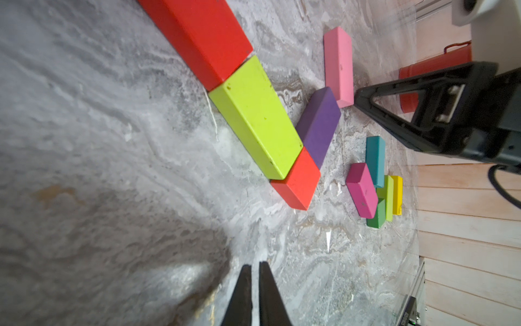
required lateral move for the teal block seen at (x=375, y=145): Right.
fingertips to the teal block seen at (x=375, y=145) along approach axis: 6.1 inches.
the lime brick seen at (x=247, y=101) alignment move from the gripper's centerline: 0.2 inches to the left, 2.9 inches up.
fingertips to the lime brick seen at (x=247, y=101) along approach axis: 1.2 inches.
